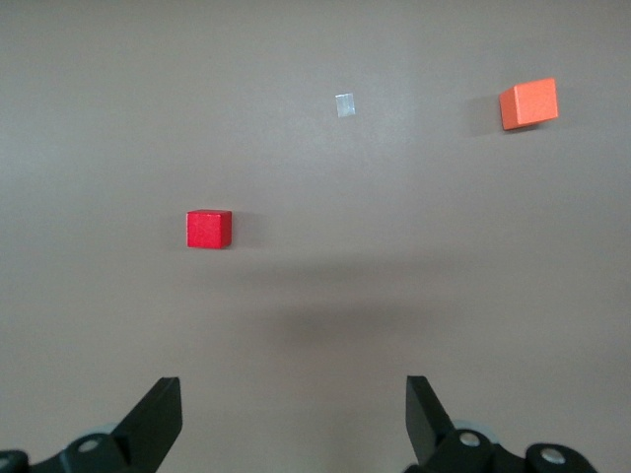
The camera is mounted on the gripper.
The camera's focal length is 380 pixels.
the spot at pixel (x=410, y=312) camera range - 22.7 inches
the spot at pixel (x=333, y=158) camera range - 21.6 inches
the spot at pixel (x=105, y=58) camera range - 21.7 inches
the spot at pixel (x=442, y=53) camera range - 20.4 inches
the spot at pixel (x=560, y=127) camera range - 20.5 inches
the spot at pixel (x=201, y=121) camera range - 21.9 inches
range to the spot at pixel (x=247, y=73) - 21.3 inches
